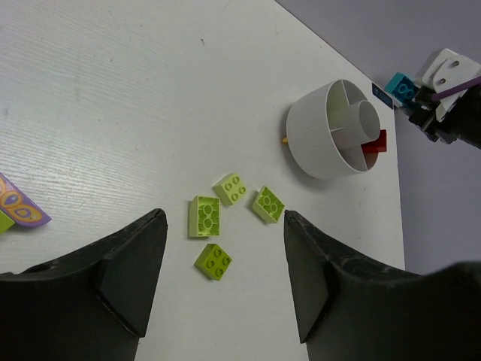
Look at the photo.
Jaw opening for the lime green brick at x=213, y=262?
Maybe 4 centimetres.
